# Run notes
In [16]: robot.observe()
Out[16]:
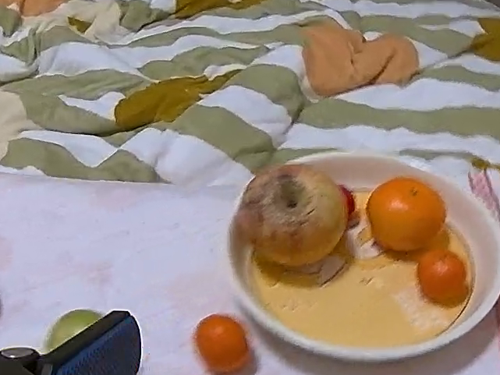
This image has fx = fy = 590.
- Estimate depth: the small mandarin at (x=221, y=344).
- About 13.3 in from the camera.
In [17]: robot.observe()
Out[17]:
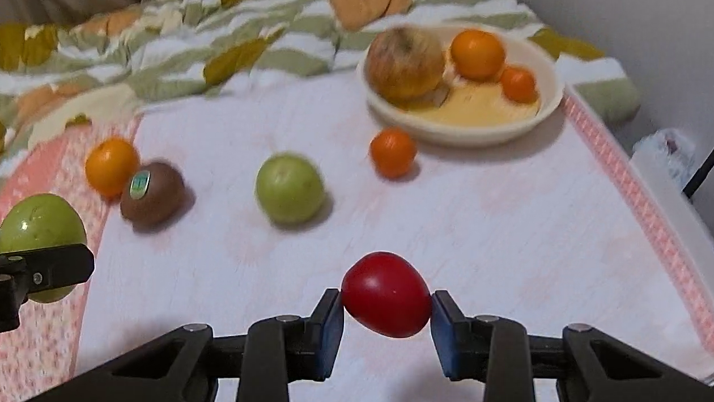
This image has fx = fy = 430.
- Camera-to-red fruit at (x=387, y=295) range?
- Its depth is about 5.3 in.
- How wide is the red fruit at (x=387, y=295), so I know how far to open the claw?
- The red fruit at (x=387, y=295): about 1.2 in.
